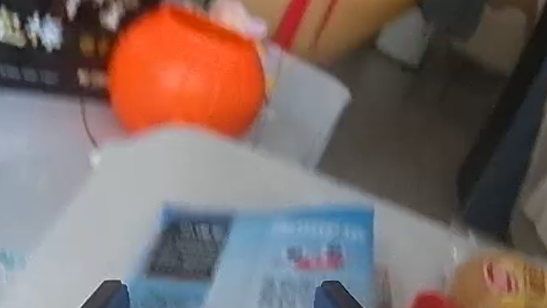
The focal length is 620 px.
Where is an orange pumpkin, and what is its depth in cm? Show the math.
Location: (177, 66)
Opposite edges: (109, 66), (263, 74)
Size in the image = sqrt((263 - 109)**2 + (74 - 66)**2) = 154 px
Physical size ~ 14.6 cm
Distance = focal length * physical size / size in the image = 620 * 14.6 / 154 = 58.8 cm
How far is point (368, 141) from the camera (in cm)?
231.6
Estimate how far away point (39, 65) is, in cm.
60.2
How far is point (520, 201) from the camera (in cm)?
173.4
